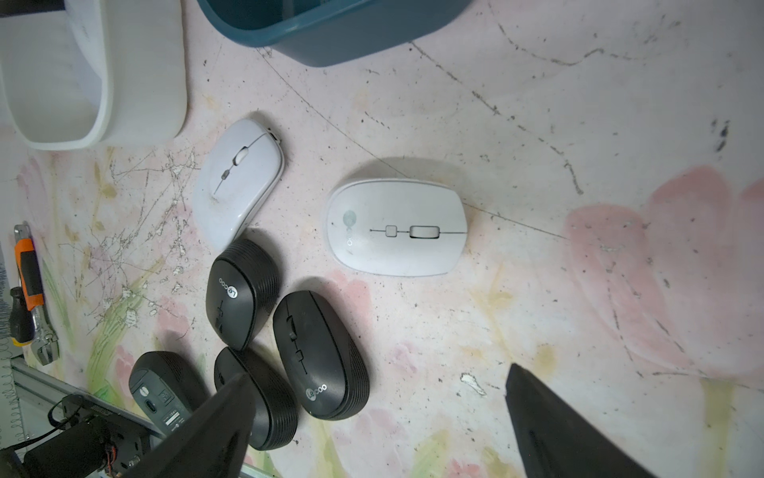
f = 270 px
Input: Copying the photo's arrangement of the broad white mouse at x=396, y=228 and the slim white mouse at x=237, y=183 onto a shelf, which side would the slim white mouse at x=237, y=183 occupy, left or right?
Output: left
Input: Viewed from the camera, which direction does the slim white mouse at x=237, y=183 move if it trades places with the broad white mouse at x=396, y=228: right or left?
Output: right
